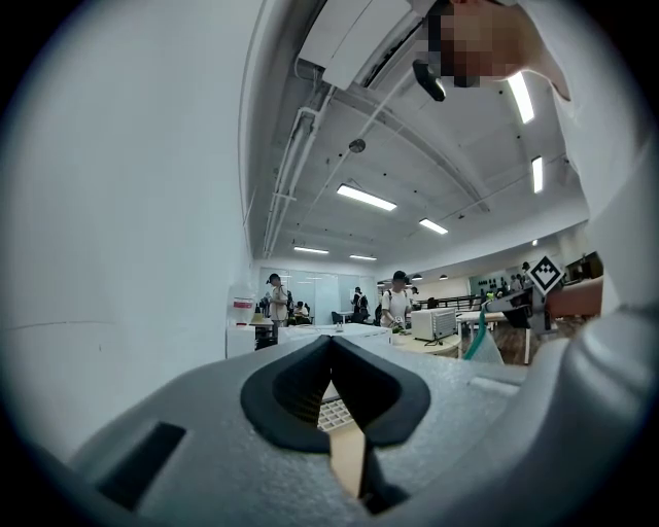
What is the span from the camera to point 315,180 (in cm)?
320.6

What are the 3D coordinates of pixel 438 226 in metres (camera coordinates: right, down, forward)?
(2.719, -0.795, 3.393)

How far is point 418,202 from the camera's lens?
3.73m

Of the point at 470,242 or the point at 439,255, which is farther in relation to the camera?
the point at 439,255

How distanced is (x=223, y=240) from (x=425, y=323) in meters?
1.86

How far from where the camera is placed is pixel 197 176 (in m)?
0.47

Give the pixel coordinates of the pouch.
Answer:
(480, 339)

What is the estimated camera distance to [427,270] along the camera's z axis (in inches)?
189.00

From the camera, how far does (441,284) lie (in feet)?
15.48

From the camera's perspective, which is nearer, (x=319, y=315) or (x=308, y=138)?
(x=308, y=138)

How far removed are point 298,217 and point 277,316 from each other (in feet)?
9.99

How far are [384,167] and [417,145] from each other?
2.814ft

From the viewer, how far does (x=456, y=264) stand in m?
4.08

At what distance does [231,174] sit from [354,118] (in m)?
2.06

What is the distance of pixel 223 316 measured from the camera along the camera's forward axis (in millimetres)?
1275

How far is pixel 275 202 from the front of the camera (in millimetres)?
2476

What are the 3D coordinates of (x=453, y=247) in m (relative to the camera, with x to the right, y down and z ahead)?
(3.993, -0.357, 4.223)

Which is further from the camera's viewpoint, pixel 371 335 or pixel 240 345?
pixel 240 345
